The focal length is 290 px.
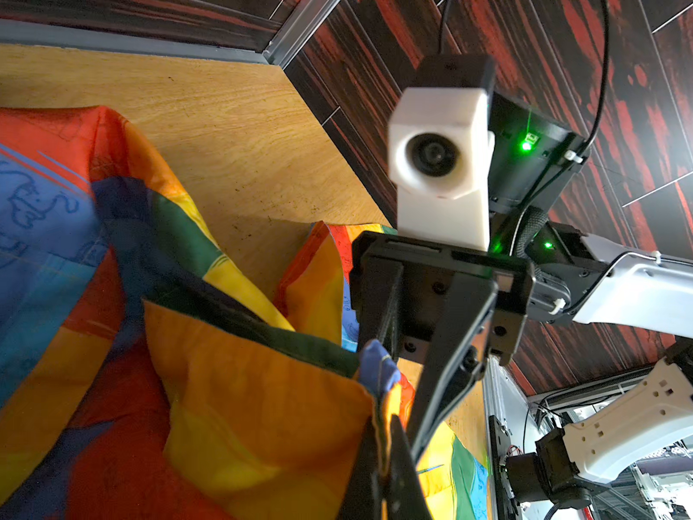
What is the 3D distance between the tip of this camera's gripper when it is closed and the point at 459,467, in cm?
43.4

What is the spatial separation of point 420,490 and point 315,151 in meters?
0.490

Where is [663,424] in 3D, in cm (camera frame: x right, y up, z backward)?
(36.5, -17.8, -30.3)

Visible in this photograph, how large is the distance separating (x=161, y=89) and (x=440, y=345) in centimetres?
35.2

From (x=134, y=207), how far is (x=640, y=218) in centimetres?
78.5

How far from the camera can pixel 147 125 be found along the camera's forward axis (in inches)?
11.03

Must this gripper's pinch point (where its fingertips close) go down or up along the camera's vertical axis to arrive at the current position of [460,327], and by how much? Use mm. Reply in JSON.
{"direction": "up", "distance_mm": 22}

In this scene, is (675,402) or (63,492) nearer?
(63,492)

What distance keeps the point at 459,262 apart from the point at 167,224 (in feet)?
0.564

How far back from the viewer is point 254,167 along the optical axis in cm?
36.3

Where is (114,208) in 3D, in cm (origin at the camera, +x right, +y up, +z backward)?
(-14.6, 3.1, -19.7)

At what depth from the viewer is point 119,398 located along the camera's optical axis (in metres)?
0.162

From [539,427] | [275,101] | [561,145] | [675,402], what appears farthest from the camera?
[539,427]

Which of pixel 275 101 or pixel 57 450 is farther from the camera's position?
pixel 275 101

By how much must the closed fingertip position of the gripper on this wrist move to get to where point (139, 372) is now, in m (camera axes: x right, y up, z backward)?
(-0.121, -0.007, -0.075)

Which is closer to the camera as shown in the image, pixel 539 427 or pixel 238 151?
pixel 238 151

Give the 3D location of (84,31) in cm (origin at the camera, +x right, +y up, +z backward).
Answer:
(-24.6, 20.2, -29.6)

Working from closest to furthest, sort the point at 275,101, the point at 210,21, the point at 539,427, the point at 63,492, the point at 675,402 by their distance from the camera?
1. the point at 63,492
2. the point at 675,402
3. the point at 210,21
4. the point at 275,101
5. the point at 539,427

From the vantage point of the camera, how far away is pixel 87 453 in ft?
0.487

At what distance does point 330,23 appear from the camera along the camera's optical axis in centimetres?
51.7

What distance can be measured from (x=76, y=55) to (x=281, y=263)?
23.4cm

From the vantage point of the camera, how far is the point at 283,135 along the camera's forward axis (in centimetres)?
44.0

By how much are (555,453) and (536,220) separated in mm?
432

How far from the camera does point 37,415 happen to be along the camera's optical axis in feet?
0.493

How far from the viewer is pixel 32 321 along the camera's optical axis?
15.9cm

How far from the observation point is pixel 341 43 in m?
0.528

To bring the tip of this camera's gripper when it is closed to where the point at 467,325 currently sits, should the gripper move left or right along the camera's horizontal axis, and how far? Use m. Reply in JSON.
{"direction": "right", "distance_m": 0.046}
